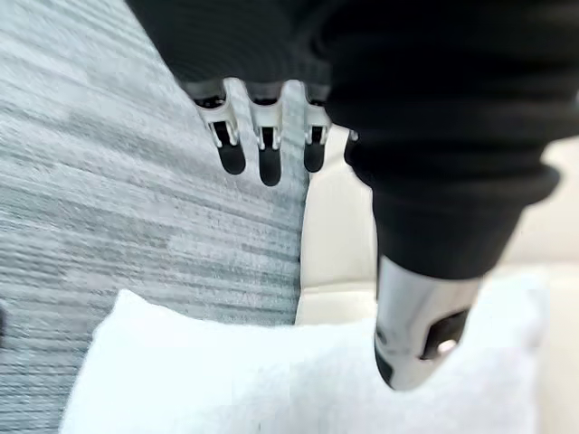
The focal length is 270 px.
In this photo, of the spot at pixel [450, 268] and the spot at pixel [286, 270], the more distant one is the spot at pixel [286, 270].
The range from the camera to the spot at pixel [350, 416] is thirteen centimetres.
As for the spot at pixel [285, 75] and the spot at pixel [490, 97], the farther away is the spot at pixel [285, 75].
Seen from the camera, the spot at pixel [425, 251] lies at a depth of six centimetres.
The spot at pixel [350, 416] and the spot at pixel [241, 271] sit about thirty-two centimetres from each other.
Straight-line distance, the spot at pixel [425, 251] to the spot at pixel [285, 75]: six centimetres.
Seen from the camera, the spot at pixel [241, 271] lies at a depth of forty-three centimetres.
